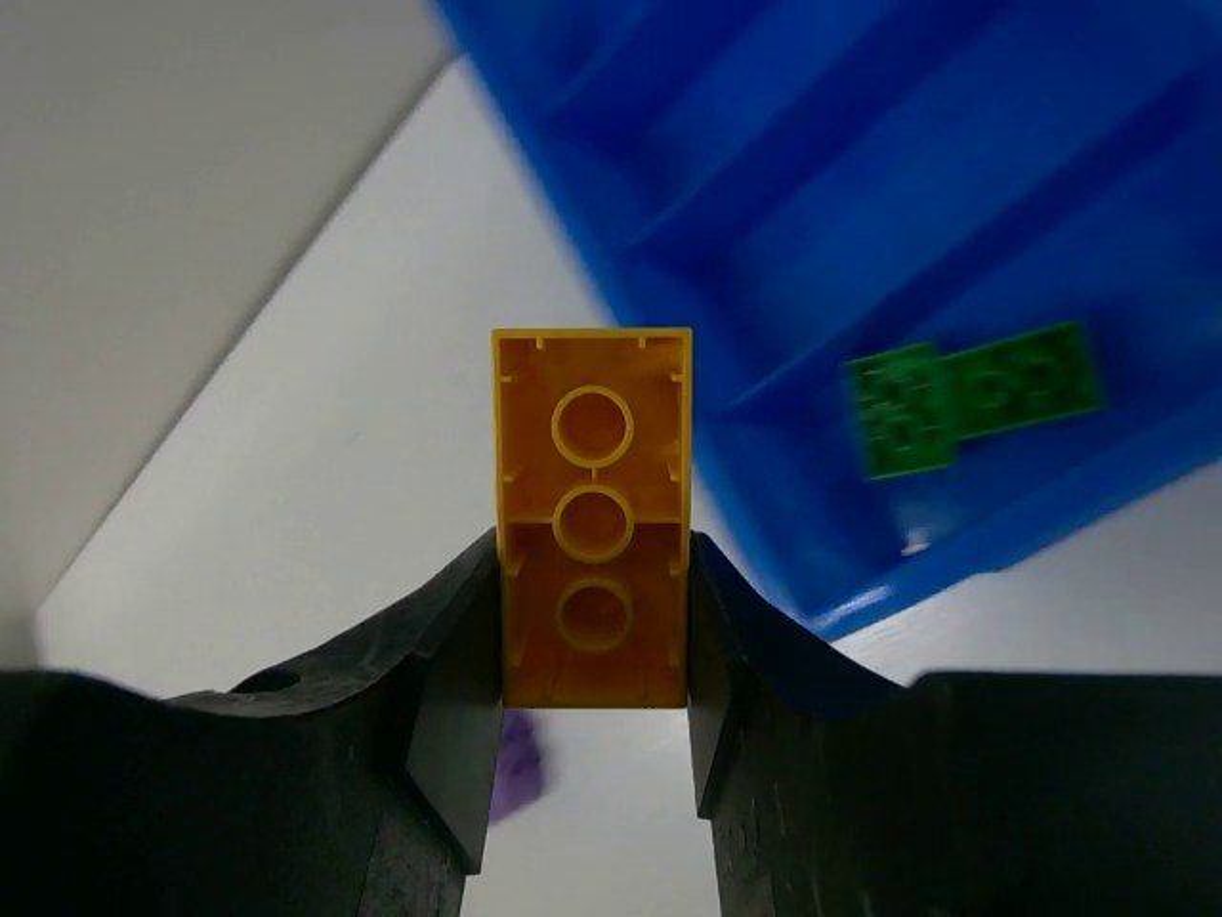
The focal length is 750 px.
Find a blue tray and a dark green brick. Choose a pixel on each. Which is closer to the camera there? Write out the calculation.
Blue tray: pixel (816, 182), depth ~ 32.5 cm
Dark green brick: pixel (902, 405), depth ~ 28.6 cm
Compare the depths: 28.6 < 32.5
Closer: dark green brick
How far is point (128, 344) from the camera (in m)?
0.55
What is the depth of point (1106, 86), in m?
0.27
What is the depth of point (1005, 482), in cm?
28.2
